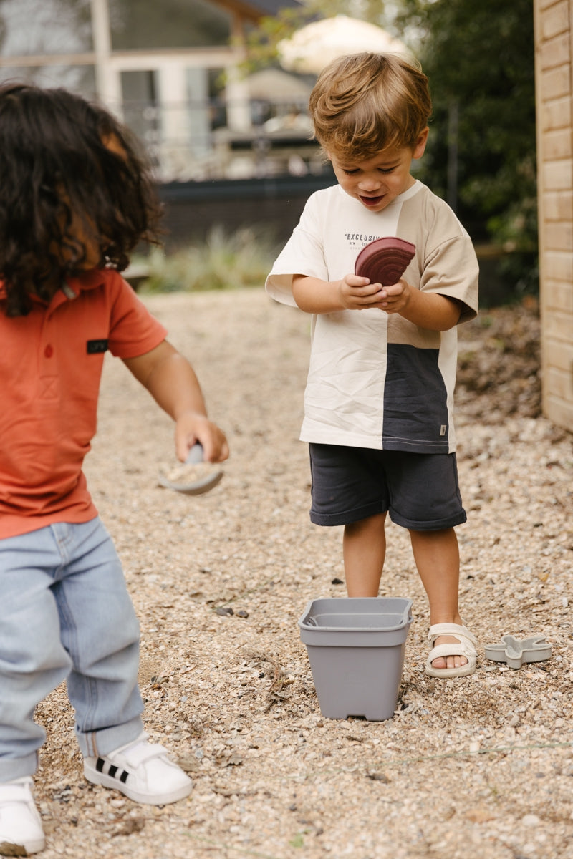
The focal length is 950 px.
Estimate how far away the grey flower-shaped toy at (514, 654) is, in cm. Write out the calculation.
Endpoints: (484, 651), (551, 650)
True size ≈ 18.1 cm
Size in the image = sqrt((551 - 484)^2 + (651 - 650)^2) = 67 px
Distance from the camera = focal length * true size / size in the image = 950 * 18.1 / 67 = 256.6 cm
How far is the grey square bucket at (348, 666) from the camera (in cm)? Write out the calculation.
Endpoints: (369, 597), (369, 720)
True size ≈ 29.6 cm
Size in the image = 720 - 597 = 123 px
Distance from the camera = focal length * true size / size in the image = 950 * 29.6 / 123 = 228.6 cm
